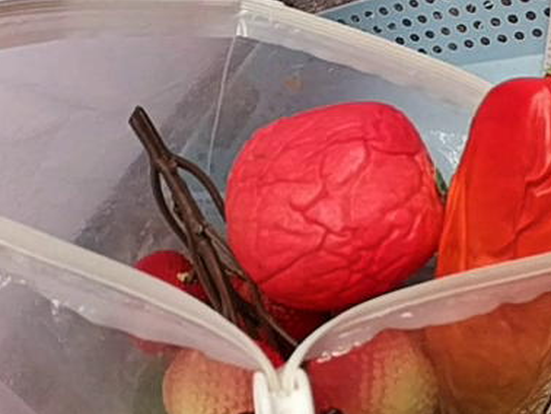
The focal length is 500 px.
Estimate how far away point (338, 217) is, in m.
0.130
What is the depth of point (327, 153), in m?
0.137
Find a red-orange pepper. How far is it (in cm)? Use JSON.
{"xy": [526, 196], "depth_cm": 10.5}
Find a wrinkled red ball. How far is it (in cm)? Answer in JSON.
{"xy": [335, 207], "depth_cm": 13.0}
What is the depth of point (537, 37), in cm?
33.7
